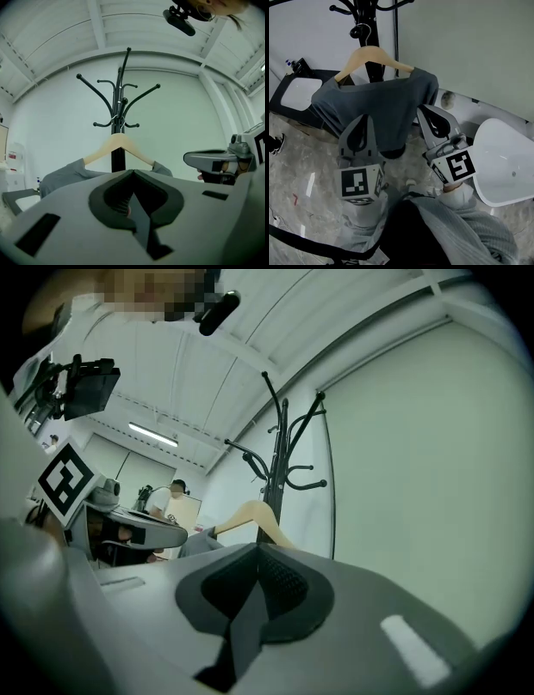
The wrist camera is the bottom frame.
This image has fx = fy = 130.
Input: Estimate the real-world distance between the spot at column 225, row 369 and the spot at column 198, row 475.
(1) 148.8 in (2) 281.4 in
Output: 1
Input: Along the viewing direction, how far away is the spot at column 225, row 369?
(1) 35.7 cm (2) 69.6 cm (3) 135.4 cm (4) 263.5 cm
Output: 3
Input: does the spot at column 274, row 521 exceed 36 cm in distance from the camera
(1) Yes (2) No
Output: 2
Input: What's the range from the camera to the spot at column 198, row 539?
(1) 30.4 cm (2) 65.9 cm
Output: 1
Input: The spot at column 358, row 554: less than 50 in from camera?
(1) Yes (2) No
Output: 1
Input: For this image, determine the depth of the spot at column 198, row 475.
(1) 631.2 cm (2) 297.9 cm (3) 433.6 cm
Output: 3
